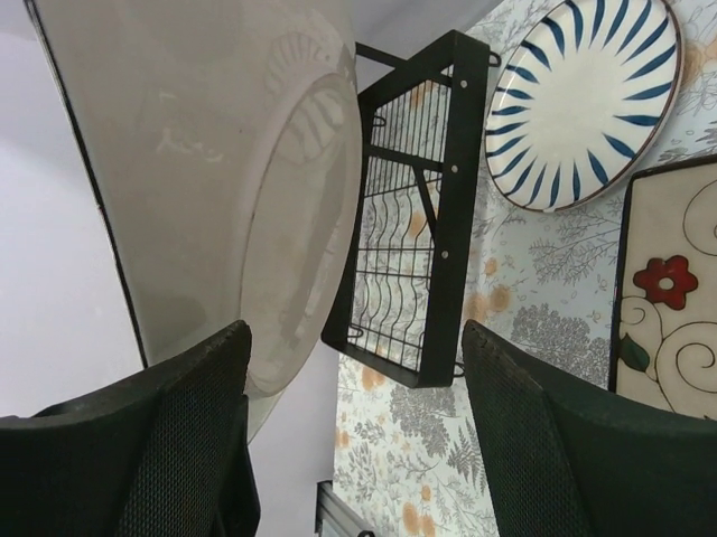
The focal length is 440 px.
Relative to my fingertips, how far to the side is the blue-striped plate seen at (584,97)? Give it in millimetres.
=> right: 205
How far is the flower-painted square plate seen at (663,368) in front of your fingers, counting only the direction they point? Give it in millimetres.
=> 68
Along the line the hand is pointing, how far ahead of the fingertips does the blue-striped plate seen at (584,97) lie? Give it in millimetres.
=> 297
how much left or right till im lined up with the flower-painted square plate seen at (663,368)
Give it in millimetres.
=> right: 219
